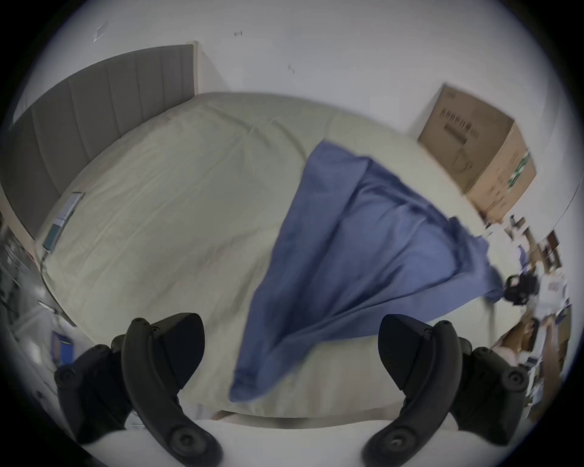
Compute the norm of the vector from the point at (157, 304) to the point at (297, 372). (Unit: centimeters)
Approximately 16.4 centimeters.
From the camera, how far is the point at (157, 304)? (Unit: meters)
About 0.141 meters from the camera.
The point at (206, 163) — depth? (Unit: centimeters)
It's roughly 29.3 centimeters from the lens.
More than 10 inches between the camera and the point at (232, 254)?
no
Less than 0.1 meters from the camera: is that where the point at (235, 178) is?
no
